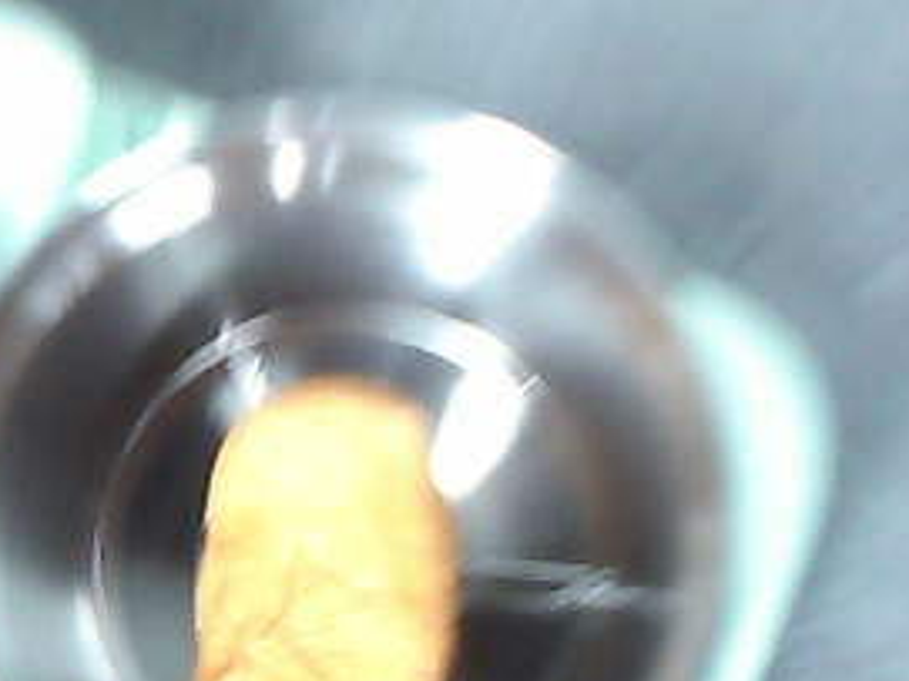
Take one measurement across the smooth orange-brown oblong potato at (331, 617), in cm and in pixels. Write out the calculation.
Actual size ~ 5.0 cm
Edge pixels: (192, 617), (457, 617)
Size in pixels = 457 - 192 = 265 px
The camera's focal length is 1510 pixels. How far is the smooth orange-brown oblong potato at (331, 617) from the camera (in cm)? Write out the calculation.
Distance from the camera = focal length * actual size / size in pixels = 1510 * 5.0 / 265 = 28.5 cm
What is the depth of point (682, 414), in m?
0.263
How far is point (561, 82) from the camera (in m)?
0.431
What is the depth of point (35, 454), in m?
0.301
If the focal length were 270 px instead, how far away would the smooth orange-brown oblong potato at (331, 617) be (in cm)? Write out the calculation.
Distance from the camera = focal length * actual size / size in pixels = 270 * 5.0 / 265 = 5.1 cm
